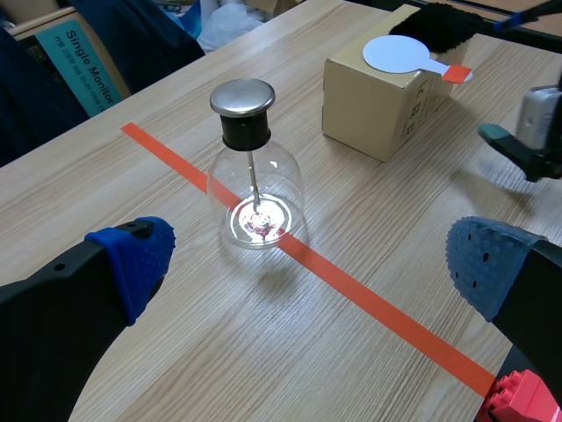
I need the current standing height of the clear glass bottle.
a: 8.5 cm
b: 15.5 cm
b
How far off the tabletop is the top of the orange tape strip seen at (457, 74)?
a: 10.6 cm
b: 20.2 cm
a
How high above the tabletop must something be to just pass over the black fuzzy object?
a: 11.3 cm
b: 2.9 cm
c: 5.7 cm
a
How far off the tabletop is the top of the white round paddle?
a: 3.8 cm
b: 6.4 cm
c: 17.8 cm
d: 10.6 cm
d
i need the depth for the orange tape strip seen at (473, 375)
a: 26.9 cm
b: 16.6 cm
a
